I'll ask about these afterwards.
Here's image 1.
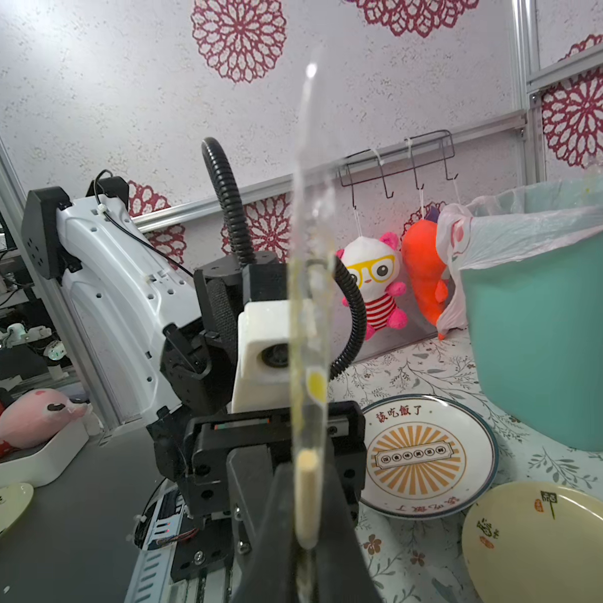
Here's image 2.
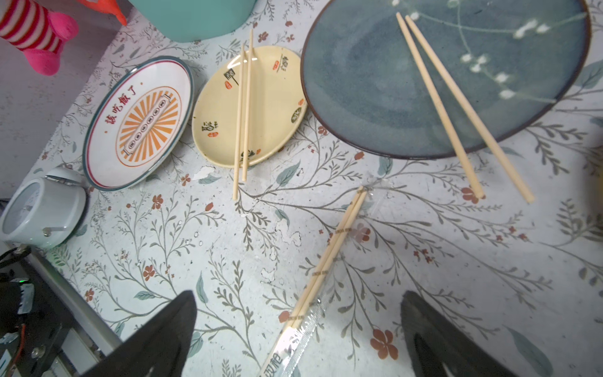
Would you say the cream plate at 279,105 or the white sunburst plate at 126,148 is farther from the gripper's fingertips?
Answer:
white sunburst plate
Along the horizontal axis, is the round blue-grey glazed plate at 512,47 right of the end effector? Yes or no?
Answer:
Yes.
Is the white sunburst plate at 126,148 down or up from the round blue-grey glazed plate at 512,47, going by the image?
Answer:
down
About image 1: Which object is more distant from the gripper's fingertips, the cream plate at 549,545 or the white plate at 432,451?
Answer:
white plate
